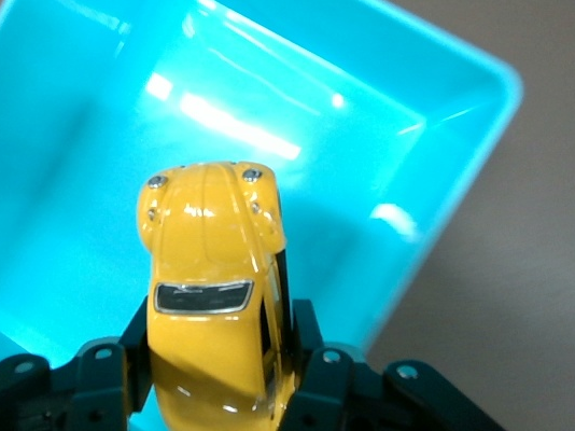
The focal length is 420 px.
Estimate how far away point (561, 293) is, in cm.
27.5
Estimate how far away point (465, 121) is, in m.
0.222
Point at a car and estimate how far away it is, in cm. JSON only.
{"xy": [209, 218], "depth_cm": 13.3}
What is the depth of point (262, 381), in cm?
13.1
